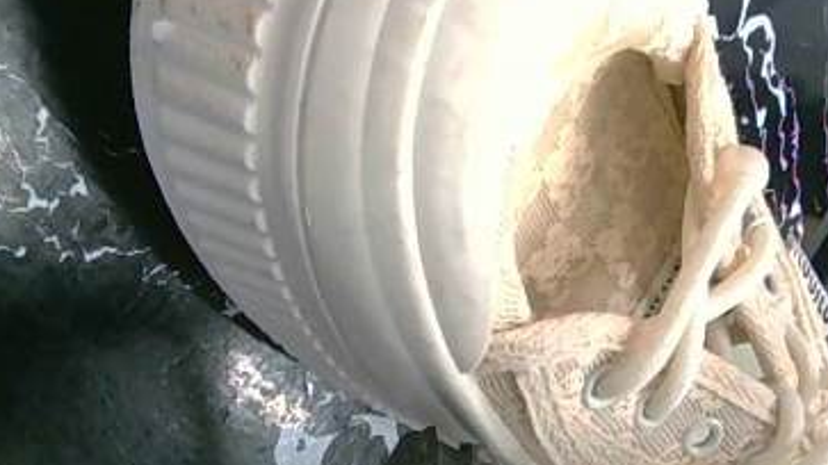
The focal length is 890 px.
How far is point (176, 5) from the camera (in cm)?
10.3
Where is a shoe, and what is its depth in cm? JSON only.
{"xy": [429, 90], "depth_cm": 10.2}
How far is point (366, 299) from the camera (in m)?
0.124
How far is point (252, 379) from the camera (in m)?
0.165
